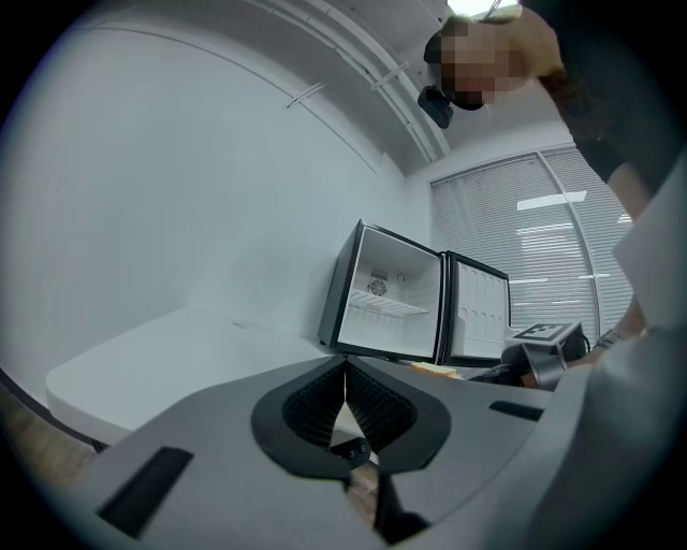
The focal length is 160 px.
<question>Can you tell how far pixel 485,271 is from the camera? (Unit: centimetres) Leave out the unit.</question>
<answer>61.3</answer>
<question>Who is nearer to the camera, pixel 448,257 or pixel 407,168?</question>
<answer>pixel 448,257</answer>
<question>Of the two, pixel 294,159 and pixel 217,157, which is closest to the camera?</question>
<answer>pixel 217,157</answer>
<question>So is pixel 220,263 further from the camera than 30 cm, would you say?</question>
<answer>Yes.</answer>
